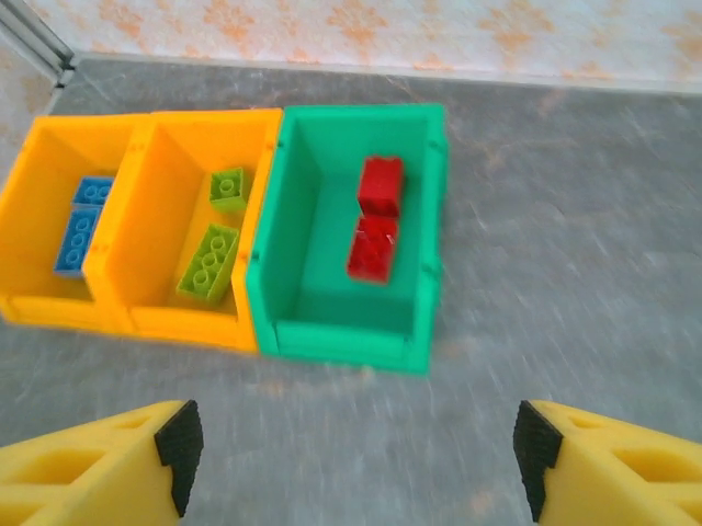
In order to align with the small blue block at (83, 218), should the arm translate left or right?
Left.
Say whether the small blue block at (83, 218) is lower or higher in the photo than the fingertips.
Higher.
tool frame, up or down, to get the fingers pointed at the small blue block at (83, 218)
Down.
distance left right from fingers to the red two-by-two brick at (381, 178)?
2.0 cm right.
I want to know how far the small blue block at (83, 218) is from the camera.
40.4 cm.
